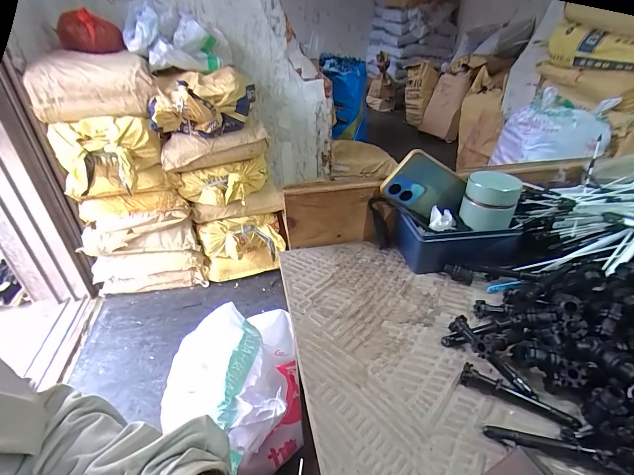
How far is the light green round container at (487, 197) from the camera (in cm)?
44.8
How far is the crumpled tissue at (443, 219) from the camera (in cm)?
45.9
